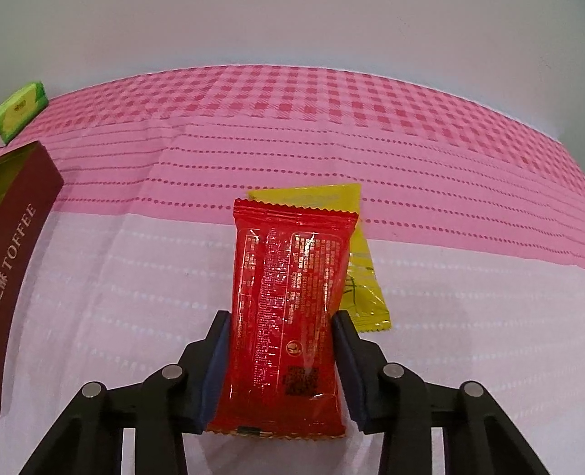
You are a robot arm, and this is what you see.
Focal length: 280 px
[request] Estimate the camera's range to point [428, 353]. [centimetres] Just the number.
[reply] 12.9
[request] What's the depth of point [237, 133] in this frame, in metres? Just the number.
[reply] 0.236
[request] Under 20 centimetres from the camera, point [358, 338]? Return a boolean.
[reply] true
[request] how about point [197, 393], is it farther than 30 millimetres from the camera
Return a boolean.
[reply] true
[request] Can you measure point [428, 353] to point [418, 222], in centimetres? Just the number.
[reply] 9.2
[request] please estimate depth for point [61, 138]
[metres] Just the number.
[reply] 0.252
